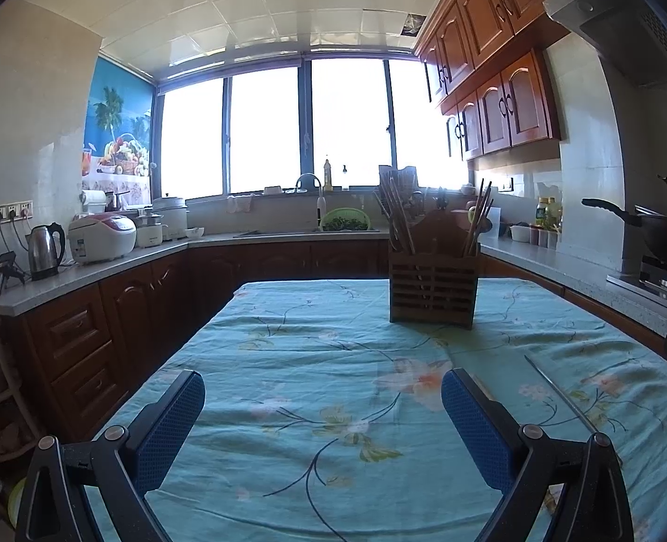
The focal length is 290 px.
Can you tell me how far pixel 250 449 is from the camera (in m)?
0.196

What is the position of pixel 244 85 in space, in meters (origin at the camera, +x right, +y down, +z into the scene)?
(-0.719, -1.565, 1.957)

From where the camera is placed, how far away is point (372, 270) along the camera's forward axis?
58.88 inches

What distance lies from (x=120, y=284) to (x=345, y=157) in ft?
5.723

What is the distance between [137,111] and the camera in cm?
165.9

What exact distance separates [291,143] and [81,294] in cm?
181.7

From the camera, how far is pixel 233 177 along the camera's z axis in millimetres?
2124

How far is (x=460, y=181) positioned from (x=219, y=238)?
181.5 cm

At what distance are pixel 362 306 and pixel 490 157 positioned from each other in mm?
1447

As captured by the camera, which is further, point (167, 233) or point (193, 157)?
point (193, 157)

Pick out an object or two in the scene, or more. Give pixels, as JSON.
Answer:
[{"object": "metal chopstick", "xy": [573, 407]}, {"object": "kettle", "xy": [46, 251]}]

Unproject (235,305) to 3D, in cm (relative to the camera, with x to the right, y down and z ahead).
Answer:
(-20.1, 7.0, 56.2)

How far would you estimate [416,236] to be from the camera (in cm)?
48.7

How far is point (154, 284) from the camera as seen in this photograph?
114.6 centimetres

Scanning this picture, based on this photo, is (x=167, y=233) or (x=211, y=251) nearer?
(x=211, y=251)

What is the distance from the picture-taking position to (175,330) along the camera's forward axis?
4.283 ft

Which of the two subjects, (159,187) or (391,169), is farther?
(159,187)

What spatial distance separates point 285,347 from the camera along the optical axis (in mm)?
385
